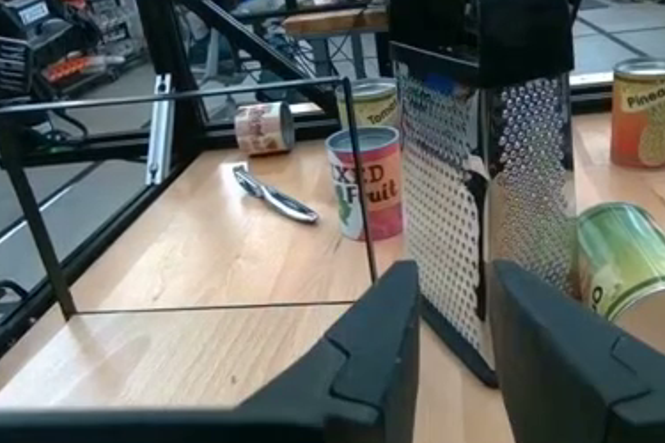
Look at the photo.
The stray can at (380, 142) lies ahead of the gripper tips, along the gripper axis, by 38.0 cm.
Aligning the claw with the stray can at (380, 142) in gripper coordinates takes 3.7 cm to the left and 7.8 cm down.
